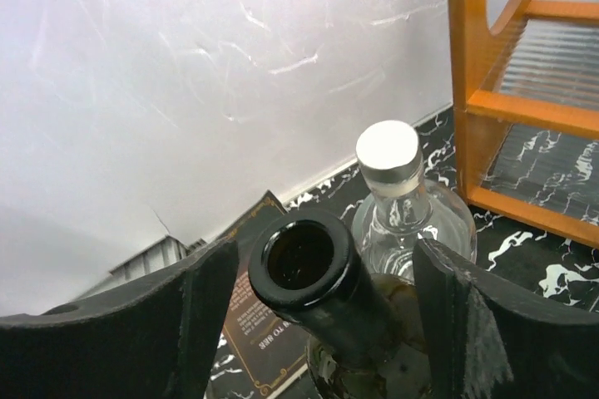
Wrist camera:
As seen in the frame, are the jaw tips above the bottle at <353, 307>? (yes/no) Yes.
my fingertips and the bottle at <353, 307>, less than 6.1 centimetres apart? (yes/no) Yes.
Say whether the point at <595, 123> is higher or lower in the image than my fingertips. Higher.
